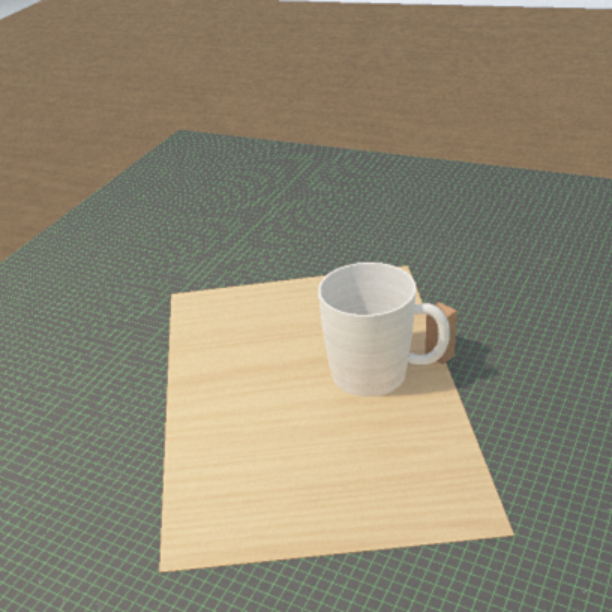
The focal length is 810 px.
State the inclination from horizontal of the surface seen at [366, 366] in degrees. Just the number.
84
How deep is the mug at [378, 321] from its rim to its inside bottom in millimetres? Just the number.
103
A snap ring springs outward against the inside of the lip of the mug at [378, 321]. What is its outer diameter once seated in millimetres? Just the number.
90
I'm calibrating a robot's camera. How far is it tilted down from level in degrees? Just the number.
35
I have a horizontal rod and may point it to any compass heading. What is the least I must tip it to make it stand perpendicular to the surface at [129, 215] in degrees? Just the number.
90
